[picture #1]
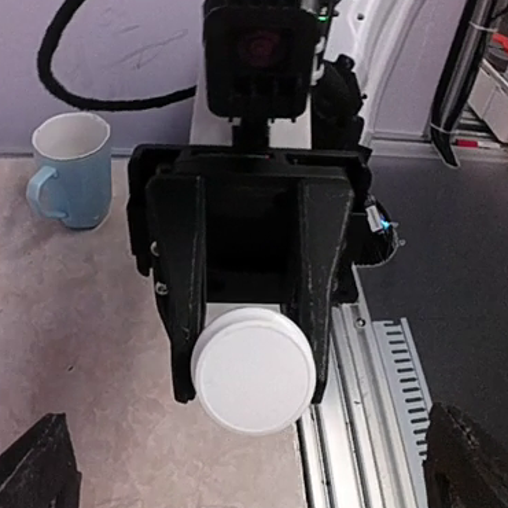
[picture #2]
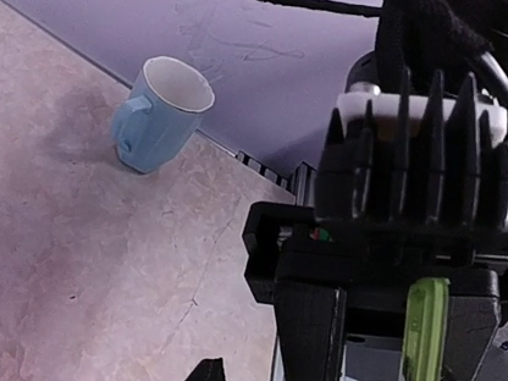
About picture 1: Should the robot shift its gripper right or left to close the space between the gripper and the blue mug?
left

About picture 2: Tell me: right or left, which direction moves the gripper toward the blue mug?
left

